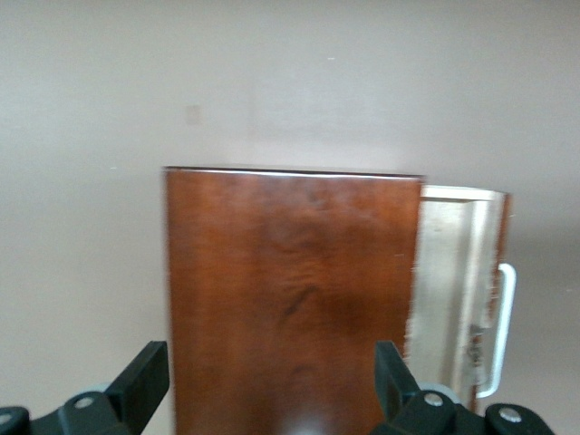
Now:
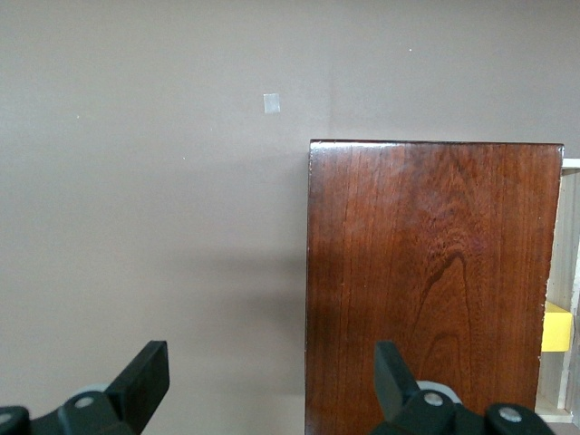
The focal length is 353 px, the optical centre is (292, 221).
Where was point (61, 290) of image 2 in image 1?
[11, 286]
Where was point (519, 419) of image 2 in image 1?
on the gripper
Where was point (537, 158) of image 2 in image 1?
[395, 191]
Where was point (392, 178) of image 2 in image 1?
[244, 208]
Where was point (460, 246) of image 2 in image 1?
[316, 279]
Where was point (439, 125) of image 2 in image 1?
[363, 138]
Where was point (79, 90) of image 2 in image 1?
[19, 100]
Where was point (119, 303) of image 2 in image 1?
[61, 300]
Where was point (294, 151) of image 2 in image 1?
[215, 163]
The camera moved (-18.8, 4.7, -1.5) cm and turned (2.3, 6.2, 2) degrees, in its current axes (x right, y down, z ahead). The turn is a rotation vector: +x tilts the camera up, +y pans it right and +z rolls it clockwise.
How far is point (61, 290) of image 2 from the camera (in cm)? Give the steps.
Match in image 1: (11, 286)
Lens distortion: small
Corrected for the turn = (11, 286) rotated by (-2.3, -6.2, -2) degrees = (-58, 320)
Parallax in x = -58 - 61 = -119 px
Pixels from centre = -58 - 292 = -350 px
Depth = (focal length * move right - pixels from centre * move ahead) / parallax = (353 * (-18.8) - (-350) * (-1.5)) / (-119) = (-6636.4 - 525) / (-119) = -7161.4 / (-119) = 60.2 cm
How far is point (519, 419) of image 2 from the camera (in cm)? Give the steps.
Match in image 1: it moves with the camera, so can't triangulate
Depth ≈ 9.2 cm
